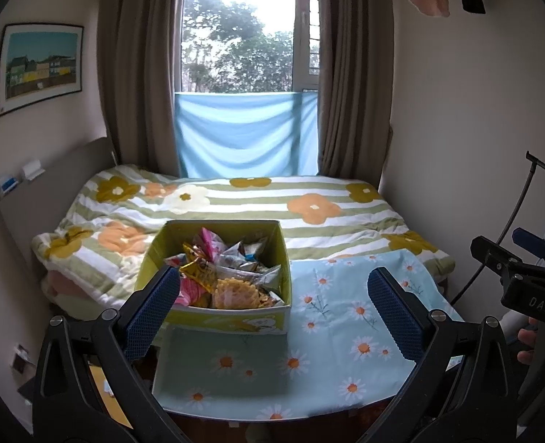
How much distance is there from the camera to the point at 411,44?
0.84m

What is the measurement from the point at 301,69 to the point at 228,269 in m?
1.51

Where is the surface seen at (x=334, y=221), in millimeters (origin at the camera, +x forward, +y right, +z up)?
(1106, 312, -3)

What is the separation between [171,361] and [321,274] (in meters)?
0.43

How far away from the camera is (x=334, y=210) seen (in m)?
1.18

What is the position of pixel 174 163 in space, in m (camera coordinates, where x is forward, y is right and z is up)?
(1.558, -0.756, 0.430)

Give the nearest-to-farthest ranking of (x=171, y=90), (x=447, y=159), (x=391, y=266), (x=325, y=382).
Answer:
(x=325, y=382) → (x=391, y=266) → (x=447, y=159) → (x=171, y=90)

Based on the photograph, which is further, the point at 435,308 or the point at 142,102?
the point at 142,102

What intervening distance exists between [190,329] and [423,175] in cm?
130.2

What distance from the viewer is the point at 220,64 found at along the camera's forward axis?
4.214 feet

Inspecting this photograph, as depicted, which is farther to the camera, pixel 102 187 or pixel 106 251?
pixel 102 187

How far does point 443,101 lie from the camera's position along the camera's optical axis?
762mm

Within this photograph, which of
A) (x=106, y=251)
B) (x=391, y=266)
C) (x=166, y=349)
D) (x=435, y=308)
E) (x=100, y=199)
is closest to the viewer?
(x=166, y=349)

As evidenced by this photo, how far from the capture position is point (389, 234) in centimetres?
96.1

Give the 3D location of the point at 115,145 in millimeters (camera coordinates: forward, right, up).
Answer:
(1296, -1175, 540)

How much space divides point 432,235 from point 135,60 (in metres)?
2.15

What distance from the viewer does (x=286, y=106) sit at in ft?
4.82

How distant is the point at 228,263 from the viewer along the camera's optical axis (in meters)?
0.45

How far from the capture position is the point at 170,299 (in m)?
0.10

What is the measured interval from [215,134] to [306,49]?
36.77 inches

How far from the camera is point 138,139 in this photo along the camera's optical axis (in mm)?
1379

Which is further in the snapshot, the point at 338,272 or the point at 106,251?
the point at 106,251

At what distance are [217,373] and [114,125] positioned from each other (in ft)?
5.44
